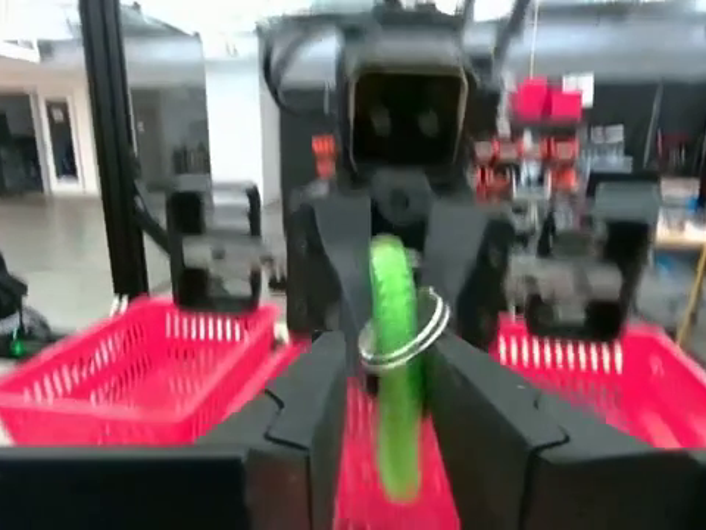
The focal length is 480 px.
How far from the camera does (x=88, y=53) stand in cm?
53.2

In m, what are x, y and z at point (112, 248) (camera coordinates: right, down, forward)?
(-0.306, -0.021, 0.589)

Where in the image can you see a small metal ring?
(403,333)

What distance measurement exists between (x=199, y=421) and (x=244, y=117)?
475.2cm

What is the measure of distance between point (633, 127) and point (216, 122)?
3646mm

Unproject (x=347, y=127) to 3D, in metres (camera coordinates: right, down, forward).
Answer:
(-0.002, -0.056, 0.194)

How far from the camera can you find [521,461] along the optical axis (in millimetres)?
62

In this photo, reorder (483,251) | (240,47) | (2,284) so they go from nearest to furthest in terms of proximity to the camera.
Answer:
(483,251) → (2,284) → (240,47)

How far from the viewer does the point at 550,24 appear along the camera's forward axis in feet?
13.063

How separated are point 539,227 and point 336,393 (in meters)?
0.141

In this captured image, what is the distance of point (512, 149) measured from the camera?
76.51 inches

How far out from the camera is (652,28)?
386.6cm

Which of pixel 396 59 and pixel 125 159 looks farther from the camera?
pixel 125 159

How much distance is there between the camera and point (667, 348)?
10.93 inches

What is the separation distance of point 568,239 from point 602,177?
2011mm

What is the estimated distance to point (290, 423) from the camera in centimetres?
6.3

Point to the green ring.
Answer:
(396, 429)

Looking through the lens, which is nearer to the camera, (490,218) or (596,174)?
(490,218)

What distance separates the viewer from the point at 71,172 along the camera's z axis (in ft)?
15.854
